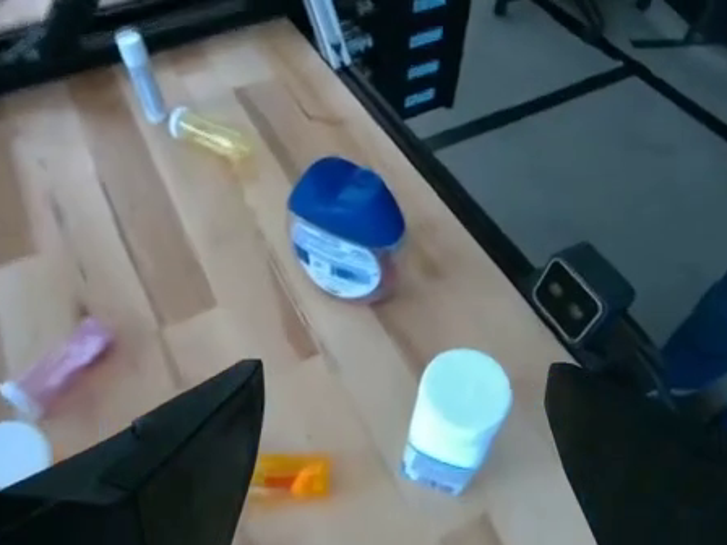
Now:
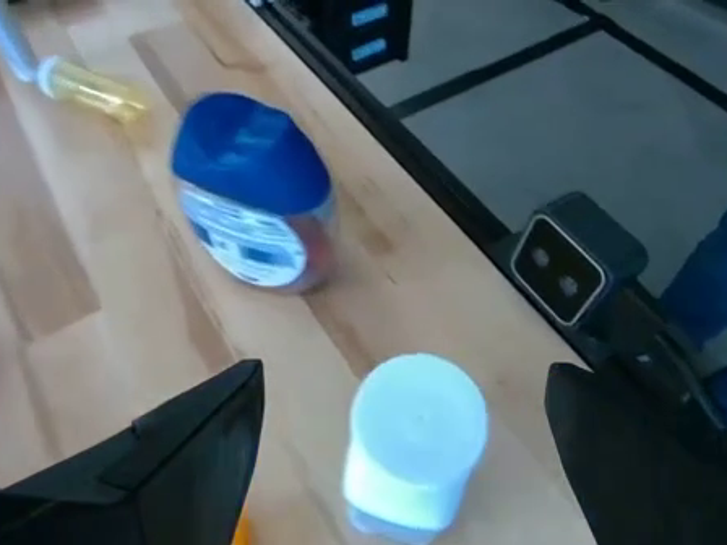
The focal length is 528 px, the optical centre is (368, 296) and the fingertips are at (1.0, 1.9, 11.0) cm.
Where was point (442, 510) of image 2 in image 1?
[477, 457]
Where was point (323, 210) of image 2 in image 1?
[397, 245]
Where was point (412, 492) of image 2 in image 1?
[460, 436]
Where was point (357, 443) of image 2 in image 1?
[422, 406]
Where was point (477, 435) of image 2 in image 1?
[504, 404]
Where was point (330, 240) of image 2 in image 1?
[396, 266]
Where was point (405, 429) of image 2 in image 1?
[455, 395]
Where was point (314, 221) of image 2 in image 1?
[387, 252]
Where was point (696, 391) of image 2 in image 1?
[662, 390]
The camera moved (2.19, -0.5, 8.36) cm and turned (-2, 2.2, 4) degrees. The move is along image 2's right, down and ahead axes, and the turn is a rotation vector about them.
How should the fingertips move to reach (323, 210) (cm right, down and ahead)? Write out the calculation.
Same point in image 1: (397, 245)
Lens distortion: small
With the camera's turn undone = (397, 245) rotated by (2, -2.2, -4) degrees = (373, 225)
Parallax in x = 373 - 323 = 50 px
Pixels from centre = 373 - 368 = 5 px
Depth = (focal length * move right - pixels from centre * move ahead) / parallax = (528 * 2.19 - 5 * 8.36) / 50 = (1156.32 - 41.8) / 50 = 1114.52 / 50 = 22.3 cm
Right of the camera = (x - centre x) * depth / focal length = (323 - 368) * 22.3 / 528 = -1.9 cm
Down from the camera = (y - centre y) * depth / focal length = (210 - 296) * 22.3 / 528 = -3.6 cm
From the fingertips = (right, down, depth) - fingertips = (-1.9, -3.6, 22.3) - (1.0, 1.9, 11.0) = (-2.9, -5.5, 11.3) cm
If I closed now, would that point be between the fingertips? no
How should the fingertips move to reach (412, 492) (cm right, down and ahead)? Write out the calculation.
Same point in image 1: (460, 436)
Lens distortion: small
With the camera's turn undone = (460, 436) rotated by (2, -2.2, -4) degrees = (447, 410)
Parallax in y = 410 - 492 = -82 px
Pixels from centre = 410 - 296 = 114 px
Depth = (focal length * move down - pixels from centre * move ahead) / parallax = (528 * (-0.5) - 114 * 8.36) / (-82) = (-264 - 953.04) / (-82) = -1217.04 / (-82) = 14.8 cm
Right of the camera = (x - centre x) * depth / focal length = (412 - 368) * 14.8 / 528 = 1.2 cm
Down from the camera = (y - centre y) * depth / focal length = (492 - 296) * 14.8 / 528 = 5.5 cm
From the fingertips = (right, down, depth) - fingertips = (1.2, 5.5, 14.8) - (1.0, 1.9, 11.0) = (0.2, 3.6, 3.8) cm
If I closed now, would that point be between the fingertips? no
